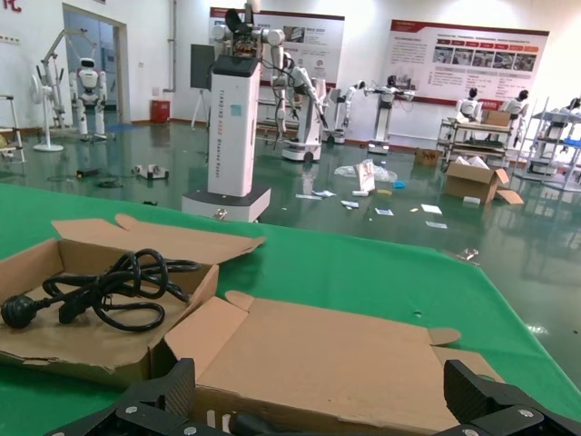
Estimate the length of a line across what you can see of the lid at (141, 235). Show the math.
Physical span: about 31.0 cm
Edges: (57, 221), (246, 253)
Span in pixels = sqrt((246 - 57)^2 + (253 - 221)^2) = 192 px
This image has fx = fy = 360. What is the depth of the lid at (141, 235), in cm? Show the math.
Depth = focal length * physical span / span in pixels = 360 * 31.0 / 192 = 58.1 cm
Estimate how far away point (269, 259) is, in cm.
63.3
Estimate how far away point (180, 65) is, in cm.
671.3
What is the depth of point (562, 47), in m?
5.798
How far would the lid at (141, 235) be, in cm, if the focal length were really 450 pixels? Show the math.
Depth = focal length * physical span / span in pixels = 450 * 31.0 / 192 = 72.7 cm
